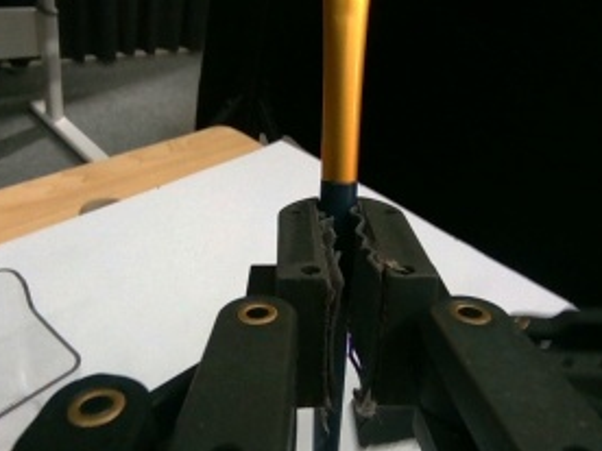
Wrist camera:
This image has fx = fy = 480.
**Question:** Given the surface at [123, 310] and the makeup brush at [343, 83], return the one closer to the camera.
**Answer:** the makeup brush at [343, 83]

**Question:** Is the surface at [568, 249] in excess of 40 centimeters from the lens? True or false?
**Answer:** true

**Question:** Looking at this photo, what's the depth of the surface at [389, 171]?
**Answer:** 129.7 centimeters

**Question:** Could you estimate how far the surface at [75, 186] is from the camera?
**Answer:** 47.8 centimeters

